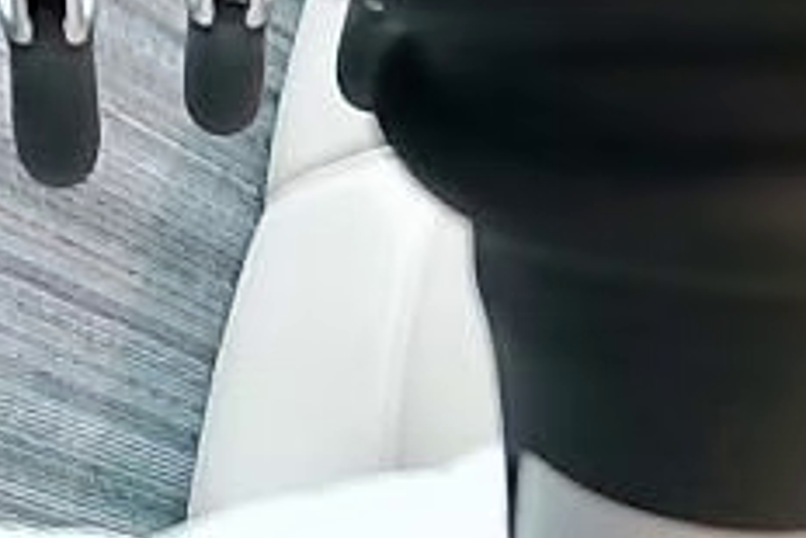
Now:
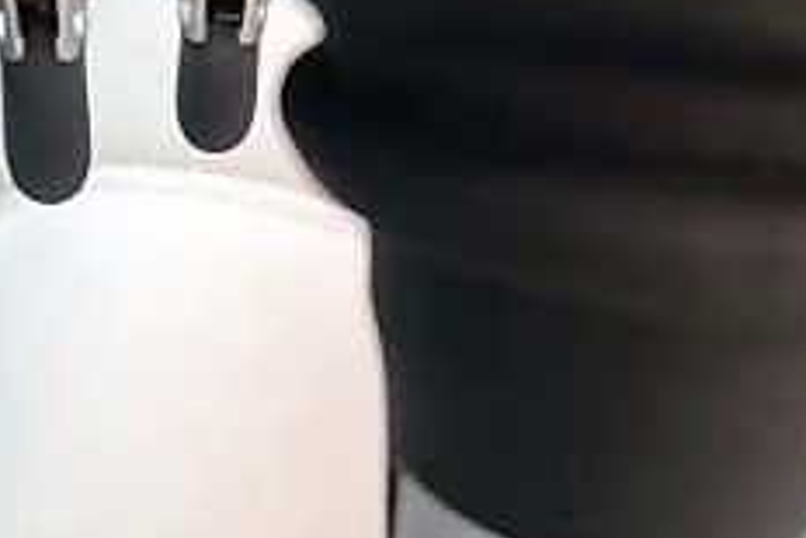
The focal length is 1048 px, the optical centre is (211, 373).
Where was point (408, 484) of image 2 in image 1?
on the gripper
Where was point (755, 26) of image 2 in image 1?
on the gripper
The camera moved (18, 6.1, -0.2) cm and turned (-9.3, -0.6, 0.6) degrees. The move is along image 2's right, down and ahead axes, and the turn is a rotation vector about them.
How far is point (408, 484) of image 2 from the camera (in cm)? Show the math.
Match in image 1: it moves with the camera, so can't triangulate
Depth by eye ~ 6.4 cm
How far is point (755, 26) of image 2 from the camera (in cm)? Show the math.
Match in image 1: it moves with the camera, so can't triangulate
Depth by eye ~ 4.6 cm
